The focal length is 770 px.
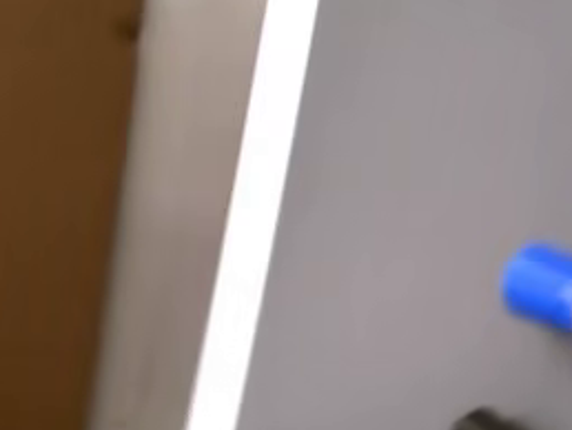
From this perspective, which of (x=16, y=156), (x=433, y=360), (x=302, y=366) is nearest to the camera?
(x=433, y=360)

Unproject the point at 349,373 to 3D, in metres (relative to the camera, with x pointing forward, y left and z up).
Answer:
(0.260, -0.021, -0.054)

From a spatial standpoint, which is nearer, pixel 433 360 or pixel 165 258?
pixel 433 360

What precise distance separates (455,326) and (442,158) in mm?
50

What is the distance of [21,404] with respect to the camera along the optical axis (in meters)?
0.52

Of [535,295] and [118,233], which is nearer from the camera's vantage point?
[535,295]

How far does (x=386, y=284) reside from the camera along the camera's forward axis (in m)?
0.24

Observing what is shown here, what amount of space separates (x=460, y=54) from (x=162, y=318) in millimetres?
375

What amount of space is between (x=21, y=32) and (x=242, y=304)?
232mm

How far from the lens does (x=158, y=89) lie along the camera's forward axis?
0.52 meters

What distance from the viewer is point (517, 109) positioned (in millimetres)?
201

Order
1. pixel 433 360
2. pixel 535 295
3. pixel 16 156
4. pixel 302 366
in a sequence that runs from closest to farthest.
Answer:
1. pixel 535 295
2. pixel 433 360
3. pixel 302 366
4. pixel 16 156

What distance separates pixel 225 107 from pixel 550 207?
14.71 inches

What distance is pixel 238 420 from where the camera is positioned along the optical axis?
13.02 inches

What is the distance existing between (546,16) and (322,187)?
0.11m

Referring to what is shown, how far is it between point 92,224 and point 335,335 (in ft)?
0.93

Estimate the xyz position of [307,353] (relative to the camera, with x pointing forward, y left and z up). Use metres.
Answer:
(0.285, -0.007, -0.051)

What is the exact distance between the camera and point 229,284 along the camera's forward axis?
1.148 feet

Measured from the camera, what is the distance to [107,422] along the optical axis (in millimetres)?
552

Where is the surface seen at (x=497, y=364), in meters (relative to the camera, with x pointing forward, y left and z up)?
(0.197, -0.056, -0.040)

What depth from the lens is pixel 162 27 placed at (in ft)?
1.68

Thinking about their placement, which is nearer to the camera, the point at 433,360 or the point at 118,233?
the point at 433,360

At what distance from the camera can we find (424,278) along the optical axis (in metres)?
0.23
